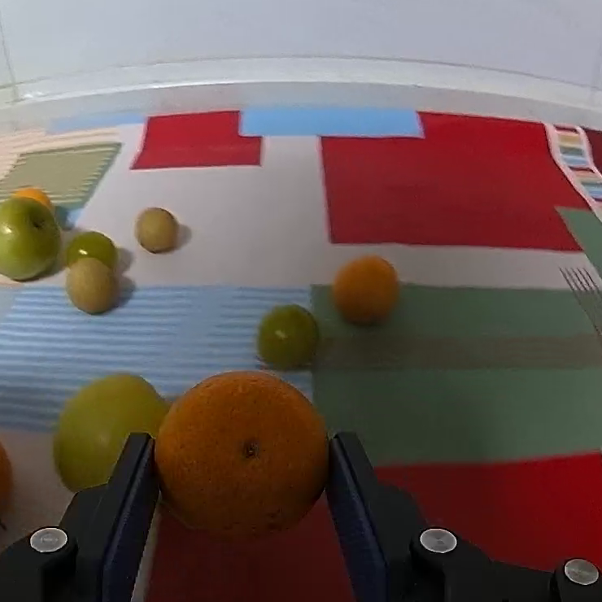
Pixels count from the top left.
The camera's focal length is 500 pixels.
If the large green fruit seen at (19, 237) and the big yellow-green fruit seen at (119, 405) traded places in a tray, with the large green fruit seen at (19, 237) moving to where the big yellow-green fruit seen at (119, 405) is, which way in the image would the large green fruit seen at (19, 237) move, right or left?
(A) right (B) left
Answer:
(A) right
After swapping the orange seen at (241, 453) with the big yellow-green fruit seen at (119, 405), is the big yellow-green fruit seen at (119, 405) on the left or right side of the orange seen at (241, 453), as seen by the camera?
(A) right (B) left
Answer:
(A) right
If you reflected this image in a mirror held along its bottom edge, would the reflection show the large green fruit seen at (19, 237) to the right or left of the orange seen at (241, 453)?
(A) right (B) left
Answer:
(B) left
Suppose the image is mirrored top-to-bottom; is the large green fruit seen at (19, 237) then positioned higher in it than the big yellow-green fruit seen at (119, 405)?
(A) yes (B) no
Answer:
(B) no
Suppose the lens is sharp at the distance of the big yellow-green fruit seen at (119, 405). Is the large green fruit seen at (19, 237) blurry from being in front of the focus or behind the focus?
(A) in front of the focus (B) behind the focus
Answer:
(B) behind the focus
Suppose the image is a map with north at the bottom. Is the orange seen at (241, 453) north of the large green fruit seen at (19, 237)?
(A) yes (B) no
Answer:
(A) yes
